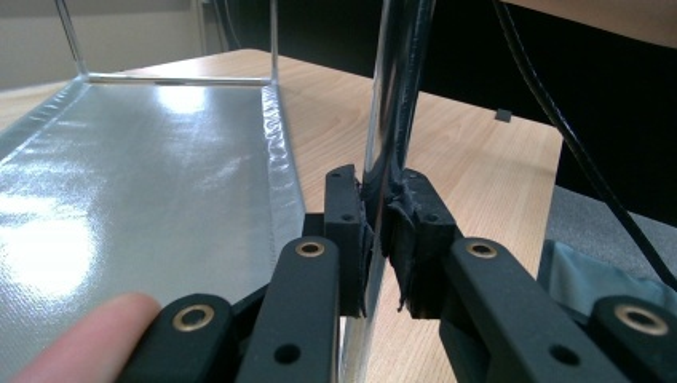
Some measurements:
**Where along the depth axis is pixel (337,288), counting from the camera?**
0.064 metres

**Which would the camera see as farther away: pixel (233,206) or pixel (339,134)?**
Pixel (339,134)

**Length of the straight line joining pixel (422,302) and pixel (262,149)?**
0.299 metres

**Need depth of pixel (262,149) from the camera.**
0.356 metres

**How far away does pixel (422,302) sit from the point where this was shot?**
0.083 metres

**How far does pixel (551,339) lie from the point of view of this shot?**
0.051 metres

